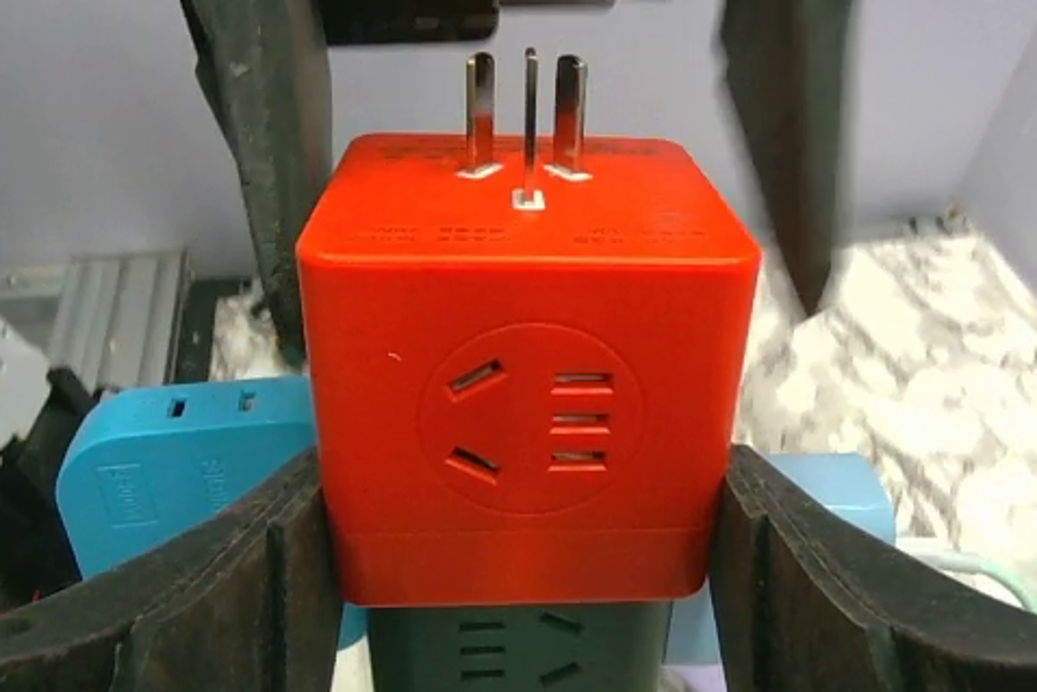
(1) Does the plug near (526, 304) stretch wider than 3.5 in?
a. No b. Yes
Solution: a
